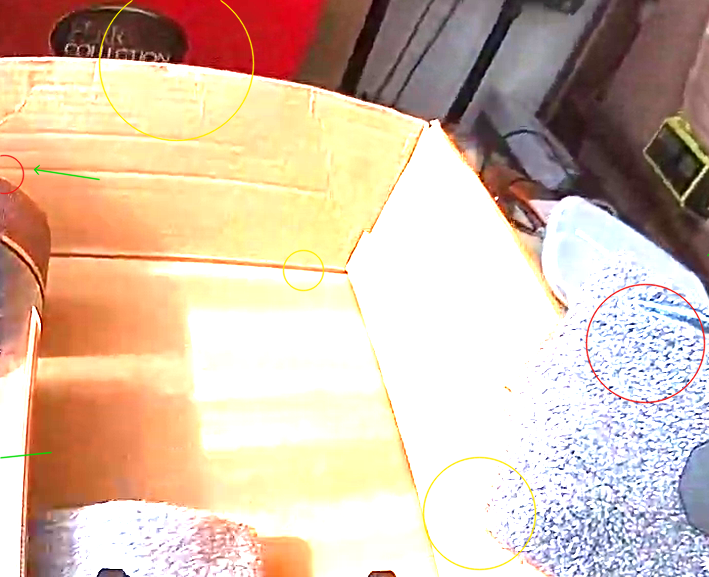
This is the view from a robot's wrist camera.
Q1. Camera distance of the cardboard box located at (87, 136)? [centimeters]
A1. Approximately 23.6 cm

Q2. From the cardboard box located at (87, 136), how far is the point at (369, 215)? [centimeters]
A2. Approximately 13.3 cm

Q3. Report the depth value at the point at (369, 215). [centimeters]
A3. Approximately 30.1 cm

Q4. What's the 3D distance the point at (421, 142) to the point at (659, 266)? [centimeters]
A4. Approximately 31.4 cm

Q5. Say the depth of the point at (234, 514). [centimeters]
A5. Approximately 20.4 cm

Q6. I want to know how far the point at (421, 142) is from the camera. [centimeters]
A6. Approximately 26.9 cm

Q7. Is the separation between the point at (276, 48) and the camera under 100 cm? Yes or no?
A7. Yes

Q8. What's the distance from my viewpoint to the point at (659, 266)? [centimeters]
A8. Approximately 48.6 cm

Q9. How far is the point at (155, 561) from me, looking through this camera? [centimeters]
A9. Approximately 15.3 cm

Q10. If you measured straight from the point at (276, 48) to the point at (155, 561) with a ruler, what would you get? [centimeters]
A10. Approximately 48.7 cm

